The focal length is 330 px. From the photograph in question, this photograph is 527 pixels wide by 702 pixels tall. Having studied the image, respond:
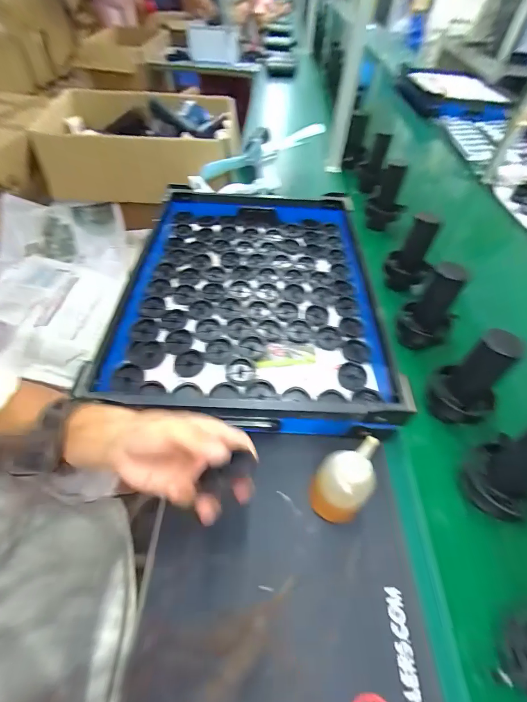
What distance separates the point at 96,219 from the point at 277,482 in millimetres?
1104

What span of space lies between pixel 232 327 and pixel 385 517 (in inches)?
15.03

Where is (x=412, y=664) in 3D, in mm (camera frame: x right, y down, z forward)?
(154, 322, 338)

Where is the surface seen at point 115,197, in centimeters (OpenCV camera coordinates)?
(-46.6, -48.4, 103.9)

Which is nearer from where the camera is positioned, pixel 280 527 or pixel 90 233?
pixel 280 527

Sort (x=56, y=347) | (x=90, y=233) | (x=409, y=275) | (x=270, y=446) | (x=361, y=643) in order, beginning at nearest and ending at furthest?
(x=361, y=643)
(x=270, y=446)
(x=409, y=275)
(x=56, y=347)
(x=90, y=233)

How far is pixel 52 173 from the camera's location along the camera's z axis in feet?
3.314

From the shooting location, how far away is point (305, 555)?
40.7 centimetres

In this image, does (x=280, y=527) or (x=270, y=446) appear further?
(x=270, y=446)

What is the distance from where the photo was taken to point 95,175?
98.1cm

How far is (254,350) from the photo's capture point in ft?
1.871

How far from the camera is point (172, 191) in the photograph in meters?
0.829

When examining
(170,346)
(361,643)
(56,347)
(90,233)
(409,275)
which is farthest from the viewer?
(90,233)

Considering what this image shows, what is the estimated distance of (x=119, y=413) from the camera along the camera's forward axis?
32.5cm

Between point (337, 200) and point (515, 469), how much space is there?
0.694m

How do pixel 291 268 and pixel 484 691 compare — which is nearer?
pixel 484 691

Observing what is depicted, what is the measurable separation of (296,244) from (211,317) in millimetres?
309

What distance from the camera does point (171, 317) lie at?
2.030 feet

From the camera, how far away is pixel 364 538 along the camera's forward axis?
1.331ft

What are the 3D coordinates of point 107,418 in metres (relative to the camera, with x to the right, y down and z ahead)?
(-0.154, 0.067, 0.323)

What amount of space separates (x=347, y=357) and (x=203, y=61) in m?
2.615

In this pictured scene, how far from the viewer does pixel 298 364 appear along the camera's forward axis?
558mm

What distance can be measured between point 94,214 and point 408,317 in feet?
3.468
